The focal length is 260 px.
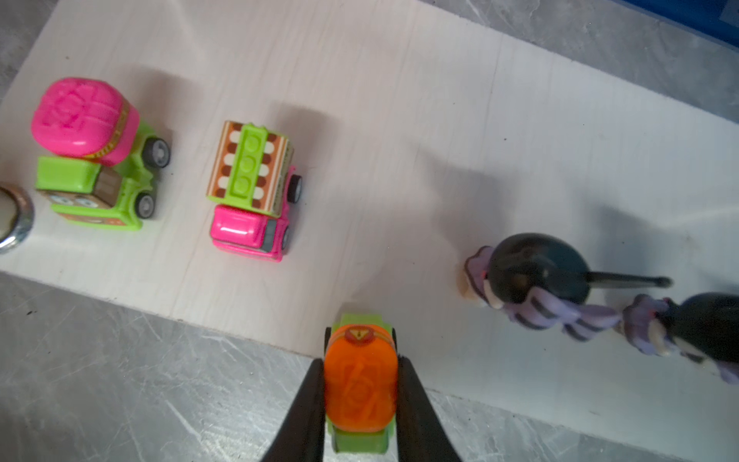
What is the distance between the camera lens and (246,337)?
0.392ft

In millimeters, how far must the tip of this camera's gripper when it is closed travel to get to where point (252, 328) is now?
57

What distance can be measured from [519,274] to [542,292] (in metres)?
0.01

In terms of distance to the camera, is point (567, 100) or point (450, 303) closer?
point (450, 303)

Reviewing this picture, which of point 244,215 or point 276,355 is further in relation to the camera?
point 276,355

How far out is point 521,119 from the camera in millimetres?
153

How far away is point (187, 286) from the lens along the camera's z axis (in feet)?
0.39

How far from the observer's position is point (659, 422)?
137mm

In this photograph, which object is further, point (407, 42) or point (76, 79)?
point (407, 42)

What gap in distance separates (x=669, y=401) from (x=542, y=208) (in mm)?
116

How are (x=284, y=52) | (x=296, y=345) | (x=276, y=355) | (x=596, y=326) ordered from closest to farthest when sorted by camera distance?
(x=596, y=326), (x=296, y=345), (x=284, y=52), (x=276, y=355)

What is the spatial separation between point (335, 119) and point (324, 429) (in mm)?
127

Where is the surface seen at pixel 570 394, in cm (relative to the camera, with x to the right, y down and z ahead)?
(10.8, 8.1, 13.3)

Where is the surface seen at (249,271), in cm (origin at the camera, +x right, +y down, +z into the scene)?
(-5.4, 2.0, 12.3)

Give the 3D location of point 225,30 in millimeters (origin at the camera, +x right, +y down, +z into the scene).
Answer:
(-73, -98, 140)

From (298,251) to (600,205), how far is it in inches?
6.84

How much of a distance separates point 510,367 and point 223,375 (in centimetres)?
17.6

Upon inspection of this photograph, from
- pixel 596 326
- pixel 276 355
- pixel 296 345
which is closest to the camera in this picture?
pixel 596 326

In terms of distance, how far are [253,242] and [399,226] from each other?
71 mm

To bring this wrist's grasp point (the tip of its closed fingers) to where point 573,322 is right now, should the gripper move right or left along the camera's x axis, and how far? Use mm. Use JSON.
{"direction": "right", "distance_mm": 72}

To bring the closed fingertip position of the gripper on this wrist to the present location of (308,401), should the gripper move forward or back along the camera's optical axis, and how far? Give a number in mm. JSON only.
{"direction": "back", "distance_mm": 22}

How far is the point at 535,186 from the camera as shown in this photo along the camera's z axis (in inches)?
5.81

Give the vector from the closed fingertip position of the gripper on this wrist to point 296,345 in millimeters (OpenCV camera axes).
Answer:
(-31, 2, 26)

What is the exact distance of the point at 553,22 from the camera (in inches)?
9.92

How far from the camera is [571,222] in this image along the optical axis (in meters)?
0.15

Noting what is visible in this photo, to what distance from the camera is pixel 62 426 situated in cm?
16.0

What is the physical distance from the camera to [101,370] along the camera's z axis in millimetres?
166
